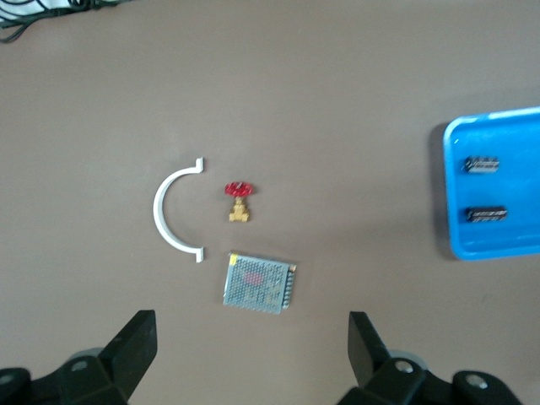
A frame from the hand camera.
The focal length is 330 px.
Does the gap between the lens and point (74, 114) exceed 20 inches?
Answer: Yep
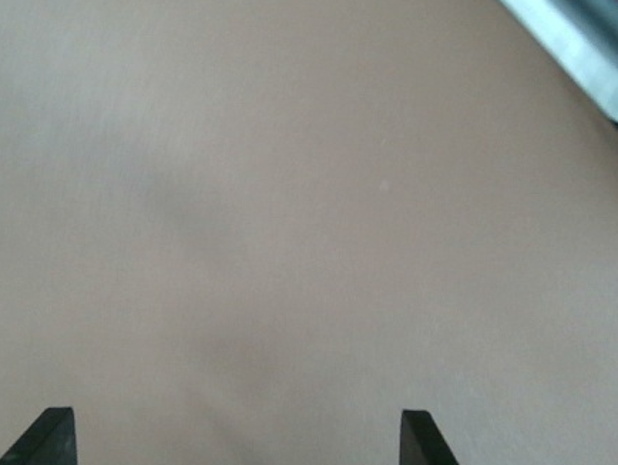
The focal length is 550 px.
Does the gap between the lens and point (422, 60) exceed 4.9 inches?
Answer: Yep
